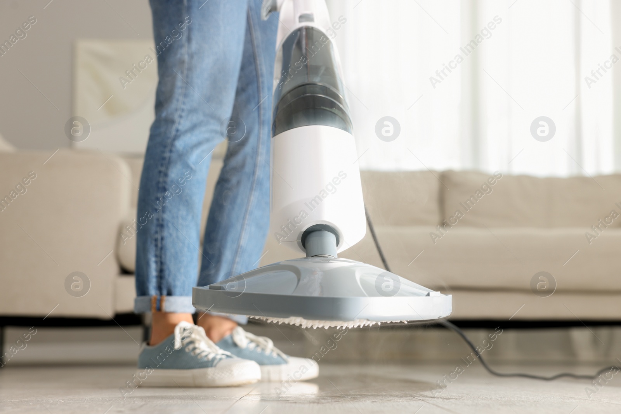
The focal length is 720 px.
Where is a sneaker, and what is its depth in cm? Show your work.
Position in the image: (192, 362)
Edges: (138, 357), (260, 370)
Size in pixels = √((260 - 138)² + (370 - 357)²) = 123 px
Actual size ≈ 21.7 cm
Distance = focal length · actual size / size in pixels = 720 · 21.7 / 123 = 127.0 cm
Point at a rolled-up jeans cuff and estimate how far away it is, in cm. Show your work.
Position in the image: (164, 304)
Edges: (133, 304), (195, 308)
Size in pixels = √((195 - 133)² + (308 - 304)²) = 62 px
Actual size ≈ 11.2 cm
Distance = focal length · actual size / size in pixels = 720 · 11.2 / 62 = 130.1 cm
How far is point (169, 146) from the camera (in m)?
1.34
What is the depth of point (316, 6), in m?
1.24
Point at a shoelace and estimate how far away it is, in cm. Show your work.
Position in the image: (197, 342)
Edges: (174, 329), (227, 357)
Size in pixels = √((227 - 174)² + (357 - 329)²) = 60 px
Actual size ≈ 10.8 cm
Distance = focal length · actual size / size in pixels = 720 · 10.8 / 60 = 129.6 cm
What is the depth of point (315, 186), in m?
1.07
